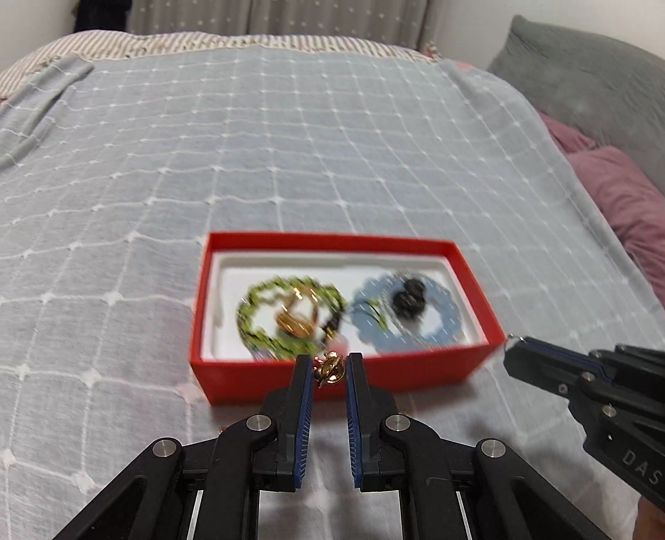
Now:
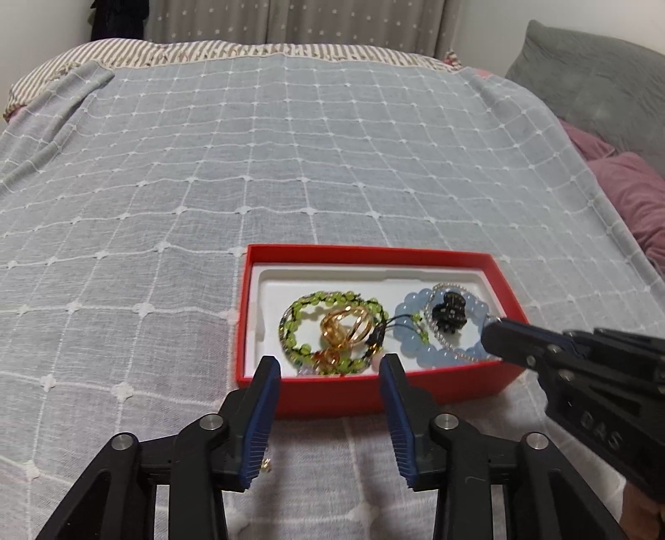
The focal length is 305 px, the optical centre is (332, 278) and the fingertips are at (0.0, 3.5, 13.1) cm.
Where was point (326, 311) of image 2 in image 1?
[283, 297]
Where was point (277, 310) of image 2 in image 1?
[235, 296]
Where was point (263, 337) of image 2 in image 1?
[222, 323]
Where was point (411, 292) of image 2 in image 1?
[370, 278]
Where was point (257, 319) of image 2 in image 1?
[216, 305]
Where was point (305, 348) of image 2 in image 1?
[261, 333]
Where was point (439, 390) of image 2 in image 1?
[397, 377]
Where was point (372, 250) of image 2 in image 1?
[333, 237]
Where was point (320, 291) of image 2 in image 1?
[277, 277]
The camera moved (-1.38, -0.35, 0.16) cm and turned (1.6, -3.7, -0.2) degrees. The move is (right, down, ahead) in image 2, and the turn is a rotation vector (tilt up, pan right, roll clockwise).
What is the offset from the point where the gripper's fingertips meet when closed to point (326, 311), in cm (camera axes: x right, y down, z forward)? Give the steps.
In image 1: (283, 297)
Lens distortion: small
Corrected for the turn = (283, 297) rotated by (-1.6, 3.7, 0.2) degrees = (303, 305)
Parallax in x = 303 − 326 = -23 px
Pixels from centre = 303 − 332 = -29 px
Depth = (focal length × move right − pixels from centre × move ahead) ÷ parallax = (305 × (-1.38) − (-29) × 0.16) ÷ (-23) = (-420.9 − (-4.64)) ÷ (-23) = -416.26 ÷ (-23) = 18.1 cm
Right of the camera = (x − centre x) × depth ÷ focal length = (326 − 332) × 18.1 ÷ 305 = -0.4 cm
Down from the camera = (y − centre y) × depth ÷ focal length = (311 − 278) × 18.1 ÷ 305 = 2.0 cm
From the fingertips = (right, down, depth) − fingertips = (-0.4, 2.0, 18.1) − (0.0, 3.5, 13.1) = (-0.4, -1.5, 5.0) cm
Would the fingertips close on that exact spot? no
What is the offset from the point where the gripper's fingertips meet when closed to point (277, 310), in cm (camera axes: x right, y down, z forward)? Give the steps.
In image 1: (235, 296)
Lens distortion: too large to triangulate
Depth ≈ 17.5 cm
Right of the camera = (x − centre x) × depth ÷ focal length = (277 − 332) × 17.5 ÷ 305 = -3.2 cm
Down from the camera = (y − centre y) × depth ÷ focal length = (310 − 278) × 17.5 ÷ 305 = 1.8 cm
From the fingertips = (right, down, depth) − fingertips = (-3.2, 1.8, 17.5) − (0.0, 3.5, 13.1) = (-3.2, -1.7, 4.4) cm
Would the fingertips close on that exact spot? no
